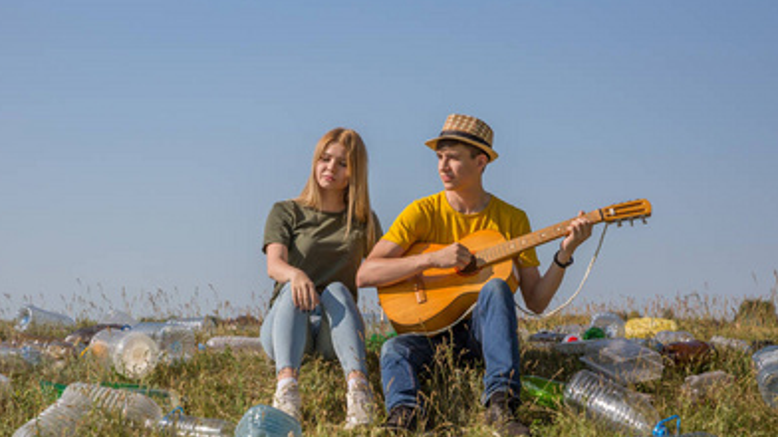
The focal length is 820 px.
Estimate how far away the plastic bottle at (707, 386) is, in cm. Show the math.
Edges: (681, 390), (733, 378)
True size ~ 33.0 cm
Size in the image = sqrt((733 - 681)**2 + (390 - 378)**2) = 53 px
Distance from the camera = focal length * true size / size in the image = 820 * 33.0 / 53 = 510.6 cm
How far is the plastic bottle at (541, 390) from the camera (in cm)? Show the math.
Edges: (521, 387), (562, 396)
True size ~ 25.0 cm
Size in the image = sqrt((562 - 521)**2 + (396 - 387)**2) = 42 px
Distance from the camera = focal length * true size / size in the image = 820 * 25.0 / 42 = 488.1 cm
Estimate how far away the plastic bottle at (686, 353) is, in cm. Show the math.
Edges: (662, 354), (712, 348)
True size ~ 34.6 cm
Size in the image = sqrt((712 - 662)**2 + (354 - 348)**2) = 50 px
Distance from the camera = focal length * true size / size in the image = 820 * 34.6 / 50 = 567.4 cm
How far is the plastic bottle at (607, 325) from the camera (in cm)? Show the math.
Edges: (593, 315), (624, 334)
True size ~ 37.0 cm
Size in the image = sqrt((624 - 593)**2 + (334 - 315)**2) = 36 px
Distance from the camera = focal length * true size / size in the image = 820 * 37.0 / 36 = 842.8 cm
